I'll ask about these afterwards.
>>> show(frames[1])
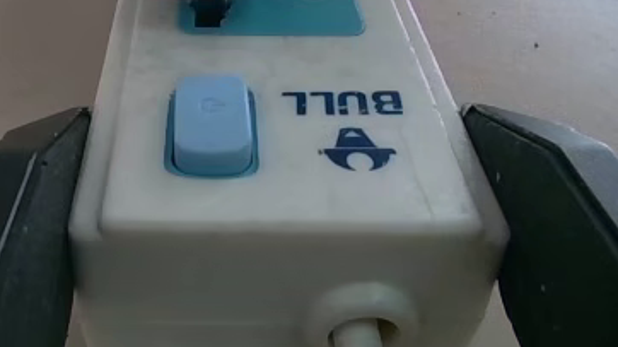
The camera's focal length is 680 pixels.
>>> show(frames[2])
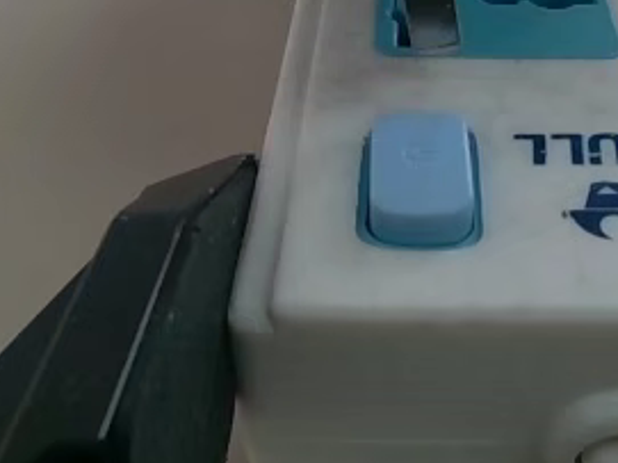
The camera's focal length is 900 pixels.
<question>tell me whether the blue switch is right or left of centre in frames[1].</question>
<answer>left</answer>
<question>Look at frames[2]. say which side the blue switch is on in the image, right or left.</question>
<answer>right</answer>
